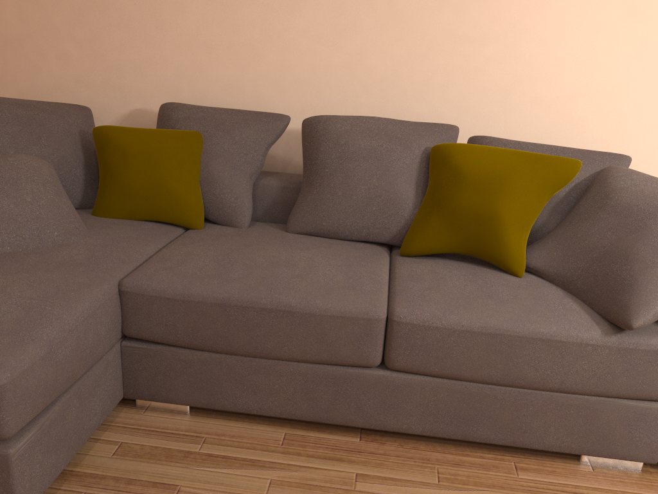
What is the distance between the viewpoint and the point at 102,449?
203 cm

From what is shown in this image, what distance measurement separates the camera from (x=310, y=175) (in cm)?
277

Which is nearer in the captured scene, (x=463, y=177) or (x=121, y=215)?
(x=463, y=177)

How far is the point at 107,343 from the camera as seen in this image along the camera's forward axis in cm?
205

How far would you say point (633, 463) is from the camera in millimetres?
2097

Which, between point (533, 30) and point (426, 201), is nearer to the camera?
point (426, 201)

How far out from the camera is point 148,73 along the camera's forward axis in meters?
3.29

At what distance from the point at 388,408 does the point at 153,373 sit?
0.90m

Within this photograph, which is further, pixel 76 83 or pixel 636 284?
pixel 76 83

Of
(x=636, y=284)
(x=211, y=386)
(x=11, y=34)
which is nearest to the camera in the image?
(x=636, y=284)

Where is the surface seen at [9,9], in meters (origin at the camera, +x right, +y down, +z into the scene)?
(-1.84, -1.36, 3.27)

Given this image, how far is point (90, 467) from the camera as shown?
1.95 metres

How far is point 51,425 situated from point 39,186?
107 cm

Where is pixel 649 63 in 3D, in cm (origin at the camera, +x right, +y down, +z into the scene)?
(167, -95, 297)

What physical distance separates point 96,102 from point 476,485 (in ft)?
9.50

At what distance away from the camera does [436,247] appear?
246cm

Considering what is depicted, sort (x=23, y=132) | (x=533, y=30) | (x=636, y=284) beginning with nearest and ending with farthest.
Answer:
(x=636, y=284) → (x=23, y=132) → (x=533, y=30)

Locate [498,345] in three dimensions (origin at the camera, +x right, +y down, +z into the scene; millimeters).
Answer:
(589, 342, 1974)

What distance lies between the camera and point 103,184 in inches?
109

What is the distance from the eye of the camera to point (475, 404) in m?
2.07

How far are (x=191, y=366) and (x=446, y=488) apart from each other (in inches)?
40.0

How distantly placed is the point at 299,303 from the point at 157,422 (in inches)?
29.6

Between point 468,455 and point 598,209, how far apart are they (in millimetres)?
1080
